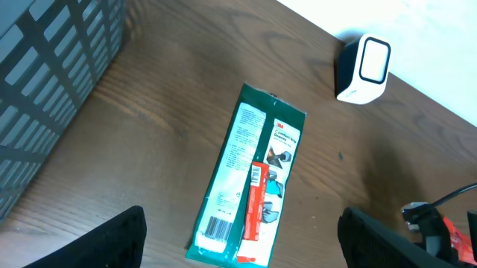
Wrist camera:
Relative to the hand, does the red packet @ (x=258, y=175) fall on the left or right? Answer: right
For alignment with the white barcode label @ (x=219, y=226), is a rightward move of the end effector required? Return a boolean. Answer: false
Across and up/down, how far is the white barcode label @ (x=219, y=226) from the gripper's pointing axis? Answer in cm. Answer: left 3.2; down 21.5
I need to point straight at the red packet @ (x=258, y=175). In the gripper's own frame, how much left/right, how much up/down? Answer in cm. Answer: right 3.1; down 16.7
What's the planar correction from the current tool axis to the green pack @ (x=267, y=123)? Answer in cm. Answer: right 4.7; down 10.1
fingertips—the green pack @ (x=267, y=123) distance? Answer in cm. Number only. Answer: 34.7
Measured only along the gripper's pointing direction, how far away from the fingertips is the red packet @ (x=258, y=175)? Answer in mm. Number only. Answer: 262
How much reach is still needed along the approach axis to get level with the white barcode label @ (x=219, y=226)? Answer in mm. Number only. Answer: 197
